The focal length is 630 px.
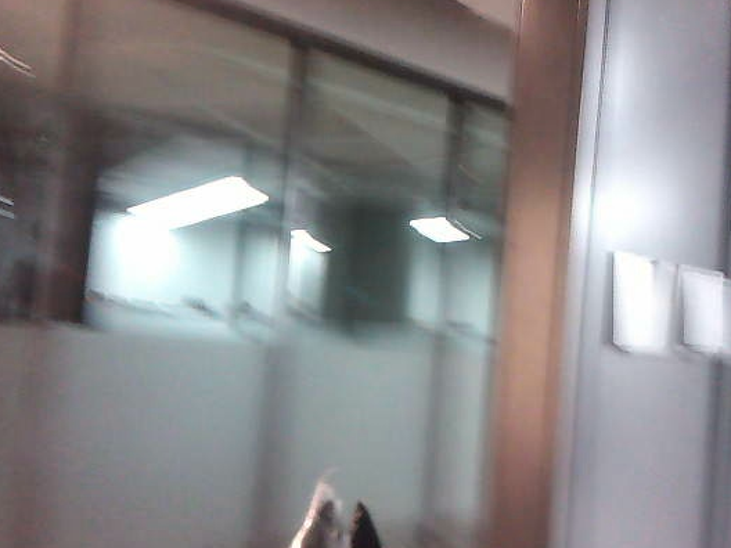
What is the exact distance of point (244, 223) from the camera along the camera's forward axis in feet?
9.84

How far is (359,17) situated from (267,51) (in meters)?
0.46

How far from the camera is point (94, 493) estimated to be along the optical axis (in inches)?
104.25

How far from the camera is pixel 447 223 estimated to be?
11.531 ft

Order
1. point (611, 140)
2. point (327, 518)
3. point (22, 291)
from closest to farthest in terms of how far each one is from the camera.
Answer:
1. point (327, 518)
2. point (611, 140)
3. point (22, 291)

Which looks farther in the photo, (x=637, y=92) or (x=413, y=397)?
(x=413, y=397)

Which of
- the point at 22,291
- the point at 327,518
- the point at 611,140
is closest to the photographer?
the point at 327,518

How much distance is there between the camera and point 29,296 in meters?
2.56

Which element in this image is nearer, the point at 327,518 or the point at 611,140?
the point at 327,518

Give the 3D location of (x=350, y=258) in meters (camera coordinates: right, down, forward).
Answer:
(-0.074, -0.082, 3.247)

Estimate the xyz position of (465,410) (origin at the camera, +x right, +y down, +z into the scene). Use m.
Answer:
(0.572, 0.778, 3.548)

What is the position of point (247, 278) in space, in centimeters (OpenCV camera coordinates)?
(-55.6, 2.3, 299.6)

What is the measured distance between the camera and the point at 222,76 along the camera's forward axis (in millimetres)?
2846

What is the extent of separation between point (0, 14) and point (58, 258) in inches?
36.82

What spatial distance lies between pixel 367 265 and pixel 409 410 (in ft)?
2.69

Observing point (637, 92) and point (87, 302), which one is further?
point (87, 302)

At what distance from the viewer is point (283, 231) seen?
3079mm

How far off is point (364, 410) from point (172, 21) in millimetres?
2021

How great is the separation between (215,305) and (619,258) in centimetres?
253.1

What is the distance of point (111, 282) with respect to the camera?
8.932ft

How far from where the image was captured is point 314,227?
313.9cm

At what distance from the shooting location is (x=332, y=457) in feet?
10.35

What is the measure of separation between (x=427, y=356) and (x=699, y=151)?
2873 mm
